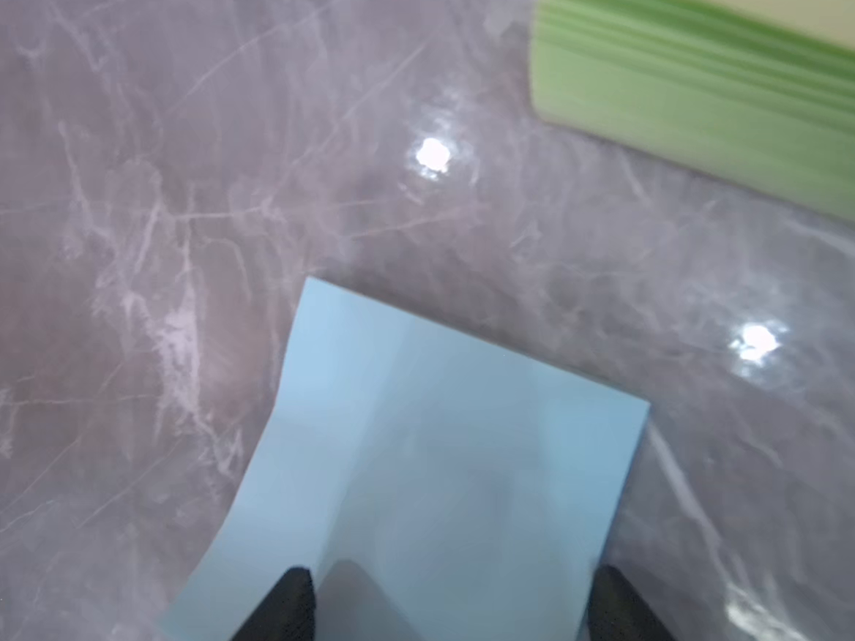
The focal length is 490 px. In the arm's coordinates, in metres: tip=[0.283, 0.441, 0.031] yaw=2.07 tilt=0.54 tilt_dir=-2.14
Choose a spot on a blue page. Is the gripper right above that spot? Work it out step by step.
Blue page: at (432, 431)
Where the gripper would land: (474, 558)
Gap right in the picture ≈ -0.008 m
Gap up in the picture ≈ 0.027 m
Picture right, in the arm's axes = (cos(yaw), sin(yaw)) = (cos(2.07), sin(2.07)) = (-0.479, 0.878)
Picture up, in the arm's axes = (-sin(yaw), cos(yaw)) = (-0.878, -0.479)
Move = gap right × picture right + gap up × picture up = -0.008 × (-0.479, 0.878) + 0.027 × (-0.878, -0.479) = (-0.020, -0.020) m
Goal = tip + move = (0.283, 0.441) + (-0.020, -0.020) = (0.263, 0.421) m
Length of the move = √((-0.020)² + (-0.020)²) = 0.028 m
Lined up (within 0.02 m)? 0.028 ≥ 0.02, so no
